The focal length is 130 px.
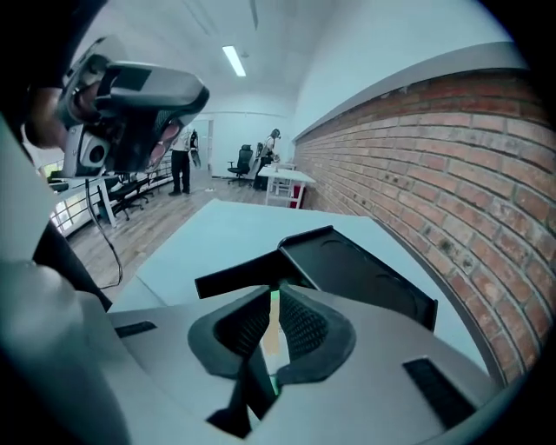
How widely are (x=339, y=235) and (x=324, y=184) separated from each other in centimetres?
118.4

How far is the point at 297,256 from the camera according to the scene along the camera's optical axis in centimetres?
18.6

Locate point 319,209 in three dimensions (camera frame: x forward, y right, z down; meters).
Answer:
(1.371, 0.445, -0.130)

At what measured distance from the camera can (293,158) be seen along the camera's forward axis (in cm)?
357.9

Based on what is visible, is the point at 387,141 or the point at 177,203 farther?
the point at 177,203

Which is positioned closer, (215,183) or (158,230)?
(158,230)

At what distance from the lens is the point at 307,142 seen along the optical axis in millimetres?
2077

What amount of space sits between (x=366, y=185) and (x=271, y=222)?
0.635 m

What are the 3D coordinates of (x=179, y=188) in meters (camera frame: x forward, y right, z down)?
(2.485, -2.184, -0.734)

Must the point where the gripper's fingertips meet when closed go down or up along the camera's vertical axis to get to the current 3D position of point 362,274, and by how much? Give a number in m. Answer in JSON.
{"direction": "down", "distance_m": 0.025}

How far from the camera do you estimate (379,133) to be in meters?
0.541

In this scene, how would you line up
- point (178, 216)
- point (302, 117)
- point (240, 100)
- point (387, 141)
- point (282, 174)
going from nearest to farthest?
1. point (387, 141)
2. point (282, 174)
3. point (178, 216)
4. point (302, 117)
5. point (240, 100)

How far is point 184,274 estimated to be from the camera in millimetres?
201

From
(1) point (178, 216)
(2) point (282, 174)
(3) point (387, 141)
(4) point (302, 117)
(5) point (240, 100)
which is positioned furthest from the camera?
(5) point (240, 100)

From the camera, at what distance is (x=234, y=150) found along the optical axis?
138.64 inches

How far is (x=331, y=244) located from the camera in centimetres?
22.0

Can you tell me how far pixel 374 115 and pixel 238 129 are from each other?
3744 mm

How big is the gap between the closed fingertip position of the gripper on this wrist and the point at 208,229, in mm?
294

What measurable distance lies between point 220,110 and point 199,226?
14.324 ft

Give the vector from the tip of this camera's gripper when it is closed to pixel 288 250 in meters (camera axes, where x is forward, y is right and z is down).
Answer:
(0.088, 0.024, -0.008)

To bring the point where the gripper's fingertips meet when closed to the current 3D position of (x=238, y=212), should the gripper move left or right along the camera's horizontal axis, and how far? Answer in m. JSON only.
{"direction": "left", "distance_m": 0.129}

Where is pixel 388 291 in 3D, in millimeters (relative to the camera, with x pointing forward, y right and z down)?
(138, 155, 99)

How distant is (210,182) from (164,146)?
12.701 ft

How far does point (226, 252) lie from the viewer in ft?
0.895

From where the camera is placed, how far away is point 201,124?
312.5 cm

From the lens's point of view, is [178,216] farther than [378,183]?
Yes

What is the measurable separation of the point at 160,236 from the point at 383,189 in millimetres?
2107
